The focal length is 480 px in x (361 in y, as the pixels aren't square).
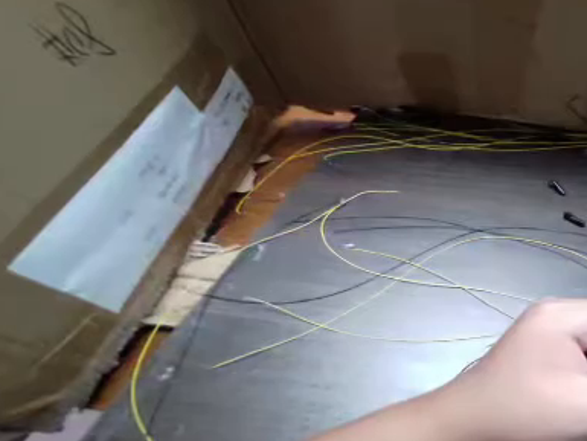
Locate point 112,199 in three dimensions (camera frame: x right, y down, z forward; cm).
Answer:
(-10.8, -1.7, 40.5)

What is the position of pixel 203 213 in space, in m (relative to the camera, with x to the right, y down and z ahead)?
(-0.070, -0.008, 0.505)

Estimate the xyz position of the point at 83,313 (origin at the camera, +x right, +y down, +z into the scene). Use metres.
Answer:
(-0.123, 0.081, 0.399)

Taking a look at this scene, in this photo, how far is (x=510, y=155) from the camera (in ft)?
1.52

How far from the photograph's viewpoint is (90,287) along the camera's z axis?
0.40 m

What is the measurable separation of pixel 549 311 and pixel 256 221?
0.34m

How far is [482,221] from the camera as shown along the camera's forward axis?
40.2 cm

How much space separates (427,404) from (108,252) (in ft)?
0.88

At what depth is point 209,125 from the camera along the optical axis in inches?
19.27

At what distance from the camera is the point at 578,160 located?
0.43m

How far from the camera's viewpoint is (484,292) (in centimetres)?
34.2

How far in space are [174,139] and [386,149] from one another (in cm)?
18.7

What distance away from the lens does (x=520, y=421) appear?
173 millimetres

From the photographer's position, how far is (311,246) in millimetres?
432

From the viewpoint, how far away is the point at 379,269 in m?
0.39
